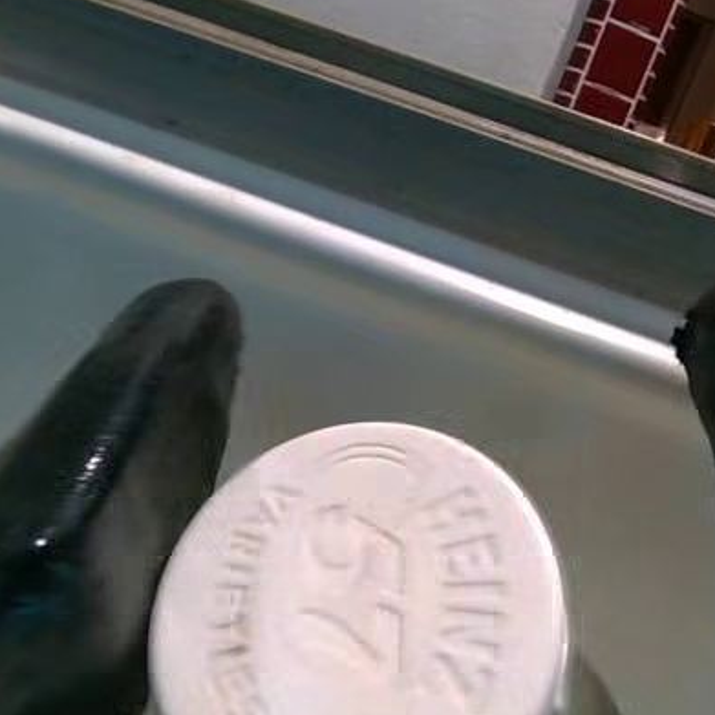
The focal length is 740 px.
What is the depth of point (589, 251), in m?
0.157
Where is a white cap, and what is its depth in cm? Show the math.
Location: (359, 584)
Edge pixels: (165, 576), (562, 576)
Span in the image = 562 − 165 = 397 px
Physical span ≈ 3.7 cm
Depth = focal length × physical span ÷ span in the image = 740 × 3.7 ÷ 397 = 6.9 cm
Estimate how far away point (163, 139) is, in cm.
15.8
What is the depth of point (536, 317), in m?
0.148
